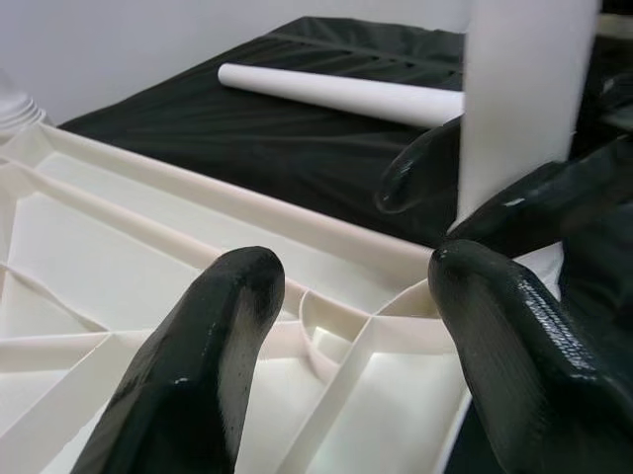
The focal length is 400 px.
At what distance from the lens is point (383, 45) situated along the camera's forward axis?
1.703ft

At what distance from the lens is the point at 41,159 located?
34.8 cm

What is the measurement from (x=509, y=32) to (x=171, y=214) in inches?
8.71

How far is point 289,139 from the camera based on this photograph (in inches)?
14.19

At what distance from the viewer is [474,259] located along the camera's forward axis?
0.084 m

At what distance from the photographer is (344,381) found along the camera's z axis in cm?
16.2

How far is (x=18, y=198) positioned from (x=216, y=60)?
0.351m

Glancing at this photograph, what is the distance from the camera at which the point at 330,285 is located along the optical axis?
0.683 ft

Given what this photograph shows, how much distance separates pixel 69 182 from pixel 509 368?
1.144 ft

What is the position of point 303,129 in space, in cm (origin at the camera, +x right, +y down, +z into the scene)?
(-1.7, -10.1, 37.3)

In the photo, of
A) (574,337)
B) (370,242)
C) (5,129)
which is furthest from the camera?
(5,129)

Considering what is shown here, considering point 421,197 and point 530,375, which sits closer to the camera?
point 530,375

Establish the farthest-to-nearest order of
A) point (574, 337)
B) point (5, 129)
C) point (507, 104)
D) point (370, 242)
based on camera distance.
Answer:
point (5, 129) > point (370, 242) > point (507, 104) > point (574, 337)

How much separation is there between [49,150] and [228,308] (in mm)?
375

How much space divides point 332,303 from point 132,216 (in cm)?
15.6

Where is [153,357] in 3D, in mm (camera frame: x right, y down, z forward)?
(-26, 18, 62)

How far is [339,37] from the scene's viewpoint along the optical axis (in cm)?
56.4

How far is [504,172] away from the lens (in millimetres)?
146

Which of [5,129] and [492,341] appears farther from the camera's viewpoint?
[5,129]

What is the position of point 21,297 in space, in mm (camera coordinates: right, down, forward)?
(-172, 33, 229)

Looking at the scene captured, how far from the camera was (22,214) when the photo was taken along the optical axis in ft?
0.968

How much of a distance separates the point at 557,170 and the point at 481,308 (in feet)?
0.273
